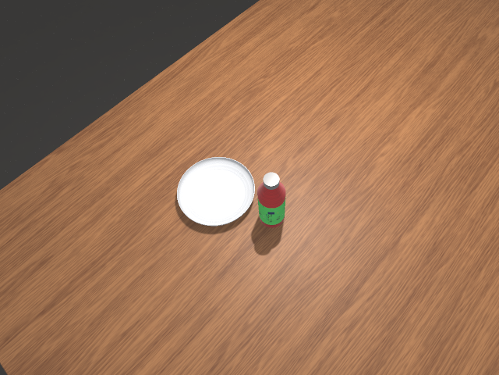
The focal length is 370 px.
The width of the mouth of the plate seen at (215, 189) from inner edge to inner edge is 0.174 m.
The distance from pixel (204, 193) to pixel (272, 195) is 0.214 m.
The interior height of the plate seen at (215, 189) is 0.020 m.
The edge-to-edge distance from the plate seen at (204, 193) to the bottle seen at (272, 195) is 0.021 m.
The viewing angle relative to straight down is 30°.
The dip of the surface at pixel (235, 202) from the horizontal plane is 0°.
